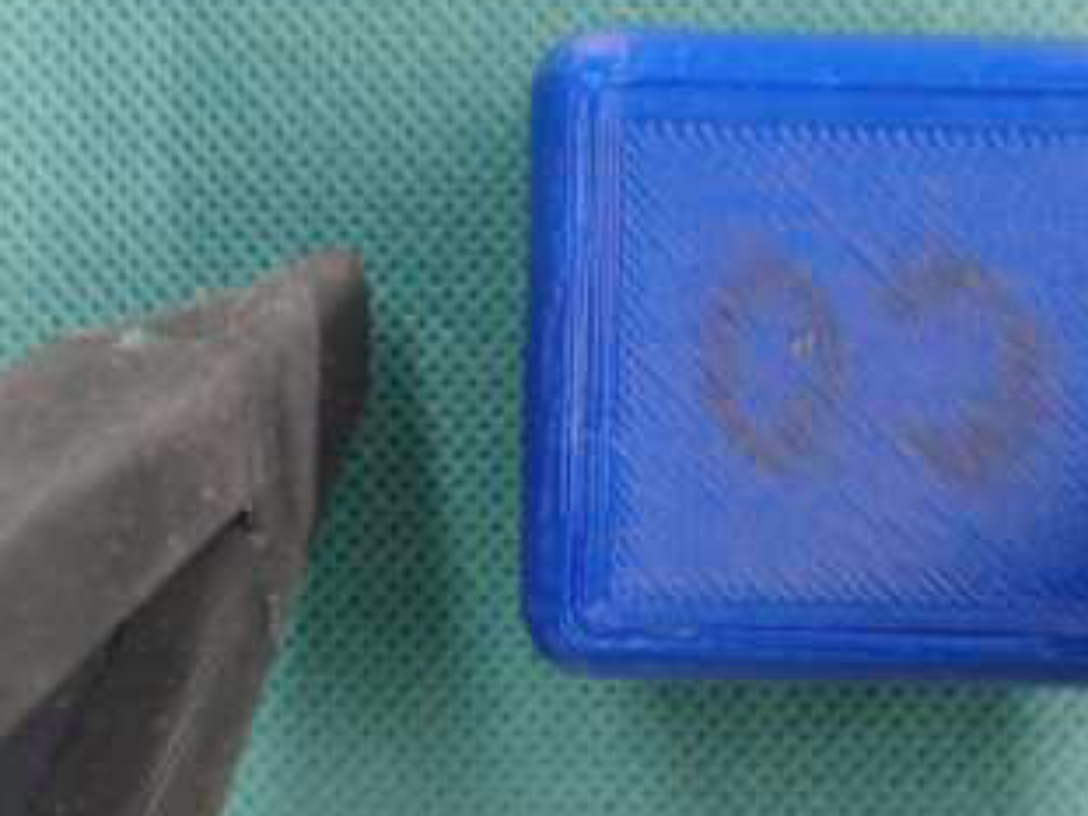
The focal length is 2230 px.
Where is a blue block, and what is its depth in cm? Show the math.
Position in the image: (869, 292)
Edge pixels: (856, 675), (871, 41)
Span in the image = √((871 − 856)² + (675 − 41)²) = 634 px
Actual span ≈ 3.8 cm
Depth = focal length × actual span ÷ span in the image = 2230 × 3.8 ÷ 634 = 13.4 cm
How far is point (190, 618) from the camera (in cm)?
13.6
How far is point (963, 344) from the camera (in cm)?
13.4
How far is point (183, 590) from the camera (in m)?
0.135
